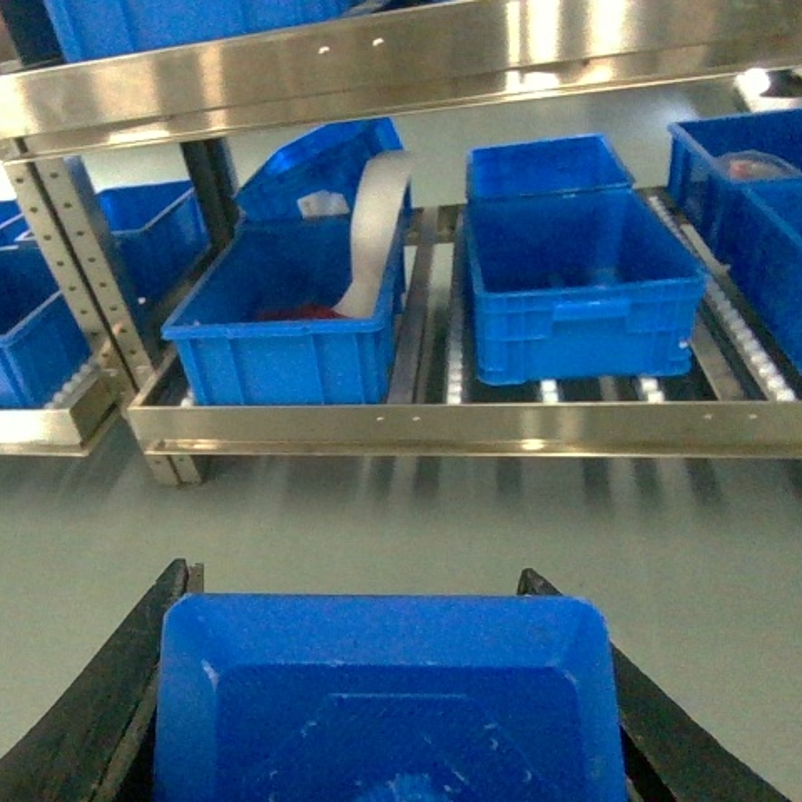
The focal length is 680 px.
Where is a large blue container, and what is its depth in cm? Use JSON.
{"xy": [612, 316], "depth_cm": 99.0}
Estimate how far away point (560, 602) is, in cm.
6.9
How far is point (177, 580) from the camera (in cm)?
10.8
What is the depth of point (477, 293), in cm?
102.6
